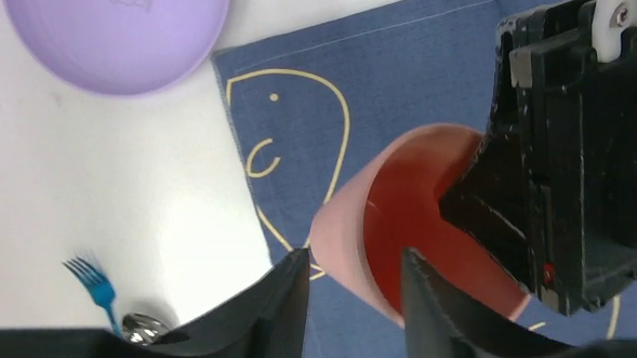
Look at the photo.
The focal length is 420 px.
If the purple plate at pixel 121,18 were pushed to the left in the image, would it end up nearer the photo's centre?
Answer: no
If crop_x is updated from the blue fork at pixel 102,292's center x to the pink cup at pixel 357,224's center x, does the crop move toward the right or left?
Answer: right
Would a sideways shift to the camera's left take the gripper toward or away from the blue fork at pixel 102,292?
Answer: toward
